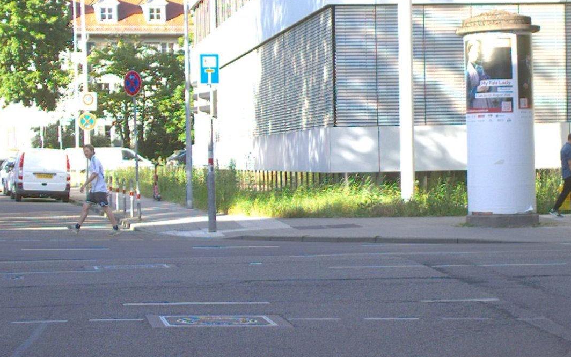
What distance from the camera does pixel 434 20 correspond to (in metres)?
47.3

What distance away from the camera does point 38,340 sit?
15.3 meters

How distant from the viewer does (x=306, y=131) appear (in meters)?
55.0

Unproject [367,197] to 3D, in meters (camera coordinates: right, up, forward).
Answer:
(1.86, -0.42, 41.64)

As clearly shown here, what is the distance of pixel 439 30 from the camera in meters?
47.4

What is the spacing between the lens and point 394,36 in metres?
47.2

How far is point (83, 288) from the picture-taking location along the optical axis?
68.6 feet

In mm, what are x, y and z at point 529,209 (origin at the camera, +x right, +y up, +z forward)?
(4800, -602, 36152)

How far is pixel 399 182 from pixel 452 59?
11.5 ft

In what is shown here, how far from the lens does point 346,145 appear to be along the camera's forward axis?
46.8 metres

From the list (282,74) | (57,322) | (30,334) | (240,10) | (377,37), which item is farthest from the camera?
(240,10)

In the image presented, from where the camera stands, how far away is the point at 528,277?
22.3m

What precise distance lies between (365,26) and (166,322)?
3099 centimetres

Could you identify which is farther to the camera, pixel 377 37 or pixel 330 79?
pixel 330 79

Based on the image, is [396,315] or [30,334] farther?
[396,315]

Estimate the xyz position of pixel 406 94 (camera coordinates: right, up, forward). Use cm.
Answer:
(310, 215, 4721)

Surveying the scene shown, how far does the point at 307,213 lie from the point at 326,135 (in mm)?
9943

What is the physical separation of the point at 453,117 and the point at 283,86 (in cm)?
1549

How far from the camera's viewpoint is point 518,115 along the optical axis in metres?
36.1

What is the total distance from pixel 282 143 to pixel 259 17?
799 centimetres

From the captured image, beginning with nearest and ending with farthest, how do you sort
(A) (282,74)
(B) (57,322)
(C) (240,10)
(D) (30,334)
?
(D) (30,334) < (B) (57,322) < (A) (282,74) < (C) (240,10)

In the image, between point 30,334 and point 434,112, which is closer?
point 30,334

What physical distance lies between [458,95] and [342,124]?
318 cm
